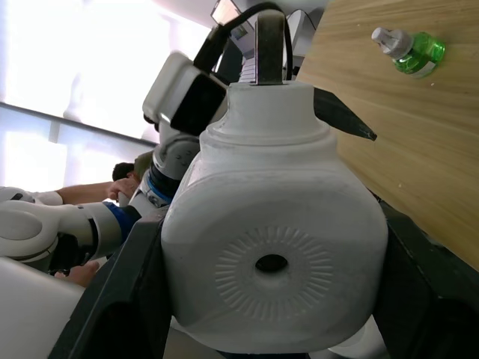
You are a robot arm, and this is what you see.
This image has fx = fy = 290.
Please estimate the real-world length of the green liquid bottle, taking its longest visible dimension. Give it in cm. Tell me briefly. The true length of the green liquid bottle, not its pixel size, is 7.9 centimeters.
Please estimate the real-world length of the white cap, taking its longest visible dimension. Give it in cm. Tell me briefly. The true length of the white cap, not its pixel size, is 3.9 centimeters.
